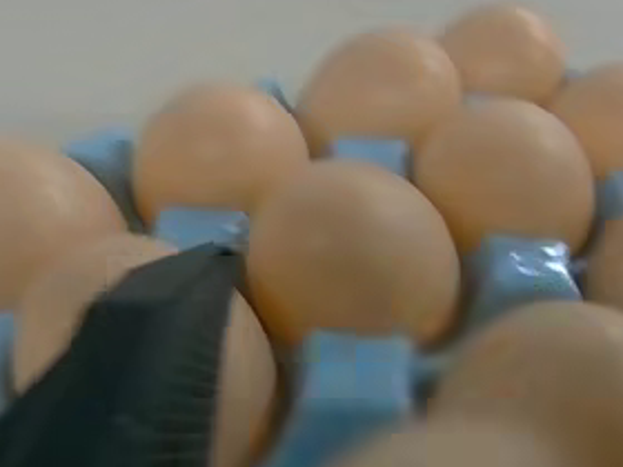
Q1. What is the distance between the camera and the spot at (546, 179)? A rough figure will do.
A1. approximately 0.19 m

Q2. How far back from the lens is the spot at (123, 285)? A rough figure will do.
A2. approximately 0.09 m

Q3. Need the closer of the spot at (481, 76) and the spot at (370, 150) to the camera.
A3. the spot at (370, 150)

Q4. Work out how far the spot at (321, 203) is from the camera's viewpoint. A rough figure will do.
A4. approximately 0.16 m

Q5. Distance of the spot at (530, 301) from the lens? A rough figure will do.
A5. approximately 0.16 m

